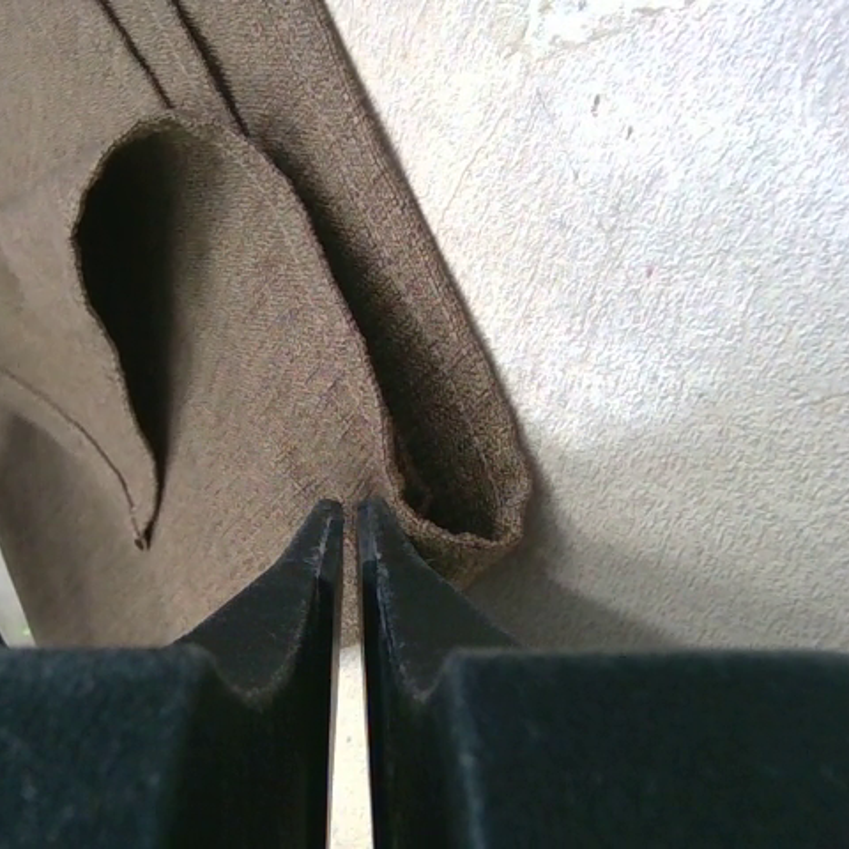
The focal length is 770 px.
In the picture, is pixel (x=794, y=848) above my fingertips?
No.
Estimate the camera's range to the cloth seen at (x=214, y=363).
Its depth is about 7.1 in.
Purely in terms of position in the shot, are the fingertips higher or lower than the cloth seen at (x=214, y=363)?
The fingertips are lower in the shot.
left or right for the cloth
It's left for the cloth.
